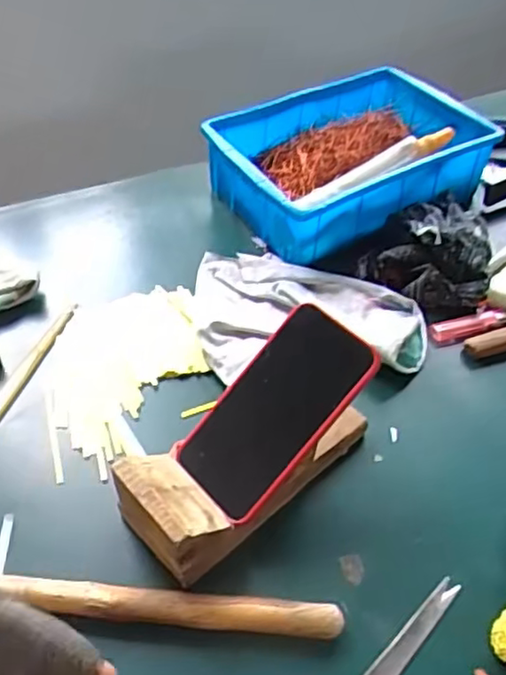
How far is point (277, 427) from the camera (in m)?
0.495
